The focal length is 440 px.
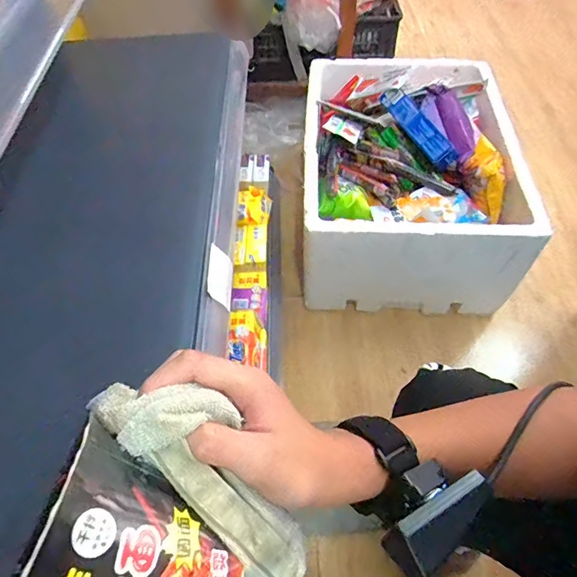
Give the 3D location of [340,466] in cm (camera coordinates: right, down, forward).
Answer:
(3.1, 10.7, 26.6)

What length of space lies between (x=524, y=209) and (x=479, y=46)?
139.9cm

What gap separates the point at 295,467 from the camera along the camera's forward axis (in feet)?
0.824

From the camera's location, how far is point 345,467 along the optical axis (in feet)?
0.875

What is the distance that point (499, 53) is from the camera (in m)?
1.727

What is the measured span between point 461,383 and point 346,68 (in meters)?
0.915

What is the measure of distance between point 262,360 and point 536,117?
1.194m

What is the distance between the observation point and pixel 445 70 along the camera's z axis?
1.119 metres

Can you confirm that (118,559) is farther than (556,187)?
No

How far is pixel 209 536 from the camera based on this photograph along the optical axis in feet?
0.737

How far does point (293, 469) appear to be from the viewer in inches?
9.85

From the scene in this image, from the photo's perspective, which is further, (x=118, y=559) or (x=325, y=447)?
(x=325, y=447)

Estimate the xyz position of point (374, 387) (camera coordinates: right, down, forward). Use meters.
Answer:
(0.177, 0.205, 0.909)

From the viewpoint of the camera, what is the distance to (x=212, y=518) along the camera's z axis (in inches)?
8.91

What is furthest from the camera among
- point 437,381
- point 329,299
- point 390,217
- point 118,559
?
point 329,299

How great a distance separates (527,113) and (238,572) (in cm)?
154.0

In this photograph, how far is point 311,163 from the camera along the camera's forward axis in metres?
0.899

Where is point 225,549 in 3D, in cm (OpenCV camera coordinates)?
(-3.2, 13.3, 22.5)

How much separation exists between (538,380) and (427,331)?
0.249 m

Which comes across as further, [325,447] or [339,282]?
[339,282]

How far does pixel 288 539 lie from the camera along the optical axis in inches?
9.94

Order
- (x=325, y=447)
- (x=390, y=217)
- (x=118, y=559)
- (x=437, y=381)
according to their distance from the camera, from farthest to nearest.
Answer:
(x=390, y=217)
(x=437, y=381)
(x=325, y=447)
(x=118, y=559)

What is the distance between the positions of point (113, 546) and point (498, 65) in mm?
2084
